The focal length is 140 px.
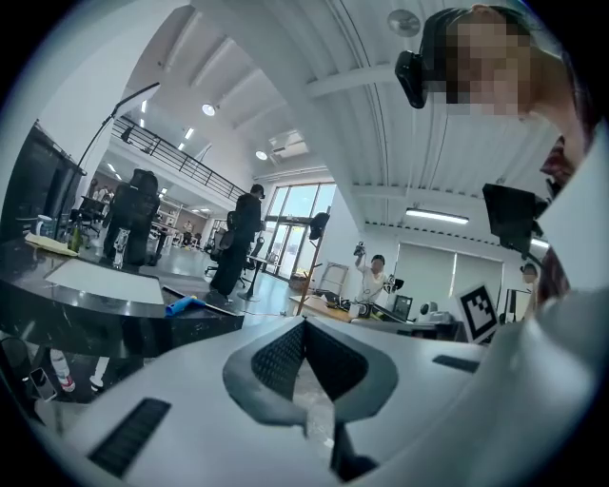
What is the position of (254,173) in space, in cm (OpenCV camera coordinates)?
(-261.2, -385.1, 699.0)

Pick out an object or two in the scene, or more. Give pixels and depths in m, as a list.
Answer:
- squeegee (181, 306): 0.367 m

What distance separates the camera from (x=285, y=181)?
6257 millimetres

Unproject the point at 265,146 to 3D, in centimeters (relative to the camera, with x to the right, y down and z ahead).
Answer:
(-178.2, -458.1, 578.2)

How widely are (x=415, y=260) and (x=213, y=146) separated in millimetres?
8938

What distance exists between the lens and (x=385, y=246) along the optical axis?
3.810 meters

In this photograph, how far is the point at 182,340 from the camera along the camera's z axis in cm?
32.9

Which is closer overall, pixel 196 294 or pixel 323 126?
pixel 196 294

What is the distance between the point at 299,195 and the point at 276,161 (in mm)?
1935

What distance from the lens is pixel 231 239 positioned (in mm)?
1792

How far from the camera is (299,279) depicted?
4.720 metres

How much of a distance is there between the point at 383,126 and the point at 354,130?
1.213 feet

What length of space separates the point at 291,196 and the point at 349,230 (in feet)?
10.940

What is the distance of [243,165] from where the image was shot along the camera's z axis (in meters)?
6.485

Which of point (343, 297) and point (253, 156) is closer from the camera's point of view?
point (343, 297)

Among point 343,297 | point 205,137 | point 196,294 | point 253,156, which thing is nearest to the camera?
point 196,294

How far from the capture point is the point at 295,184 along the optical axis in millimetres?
6283

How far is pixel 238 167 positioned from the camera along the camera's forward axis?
633.2 centimetres
